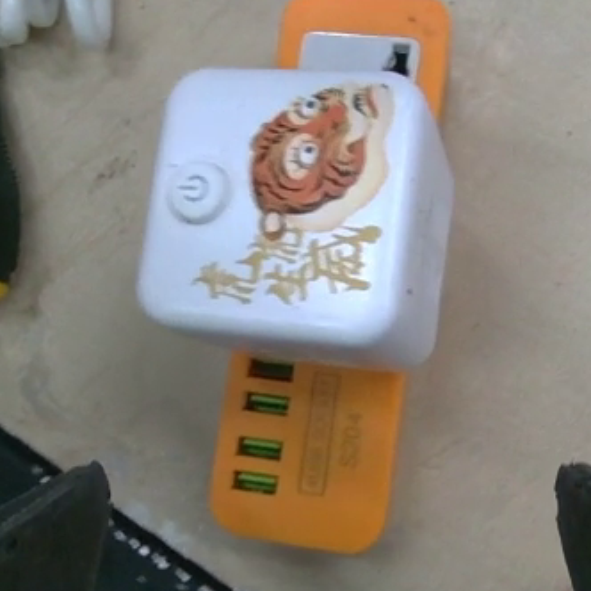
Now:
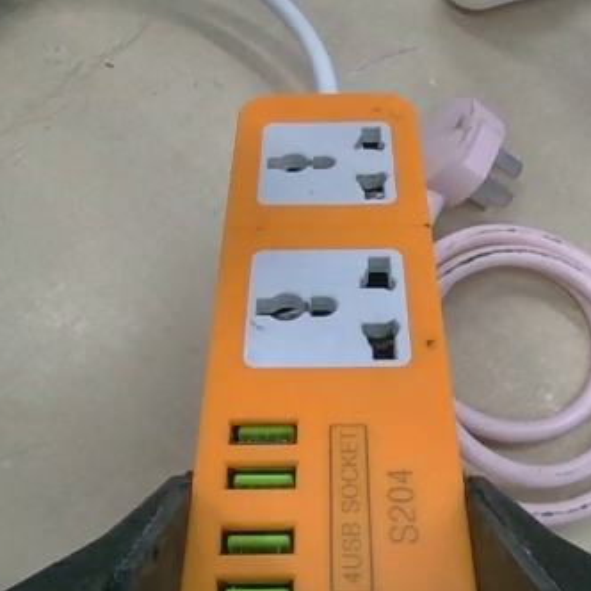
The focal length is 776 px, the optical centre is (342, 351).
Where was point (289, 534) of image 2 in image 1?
out of view
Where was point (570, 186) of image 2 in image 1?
out of view
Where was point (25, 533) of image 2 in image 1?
[472, 534]
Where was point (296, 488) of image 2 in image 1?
out of view
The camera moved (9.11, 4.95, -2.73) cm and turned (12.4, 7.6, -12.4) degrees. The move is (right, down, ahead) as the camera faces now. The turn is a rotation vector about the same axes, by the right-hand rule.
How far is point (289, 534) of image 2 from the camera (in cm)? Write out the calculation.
Match in image 1: out of view, so can't triangulate
Estimated depth ≈ 13.2 cm
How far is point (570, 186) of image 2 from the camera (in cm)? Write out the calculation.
Match in image 1: out of view, so can't triangulate
Estimated depth ≈ 29.0 cm
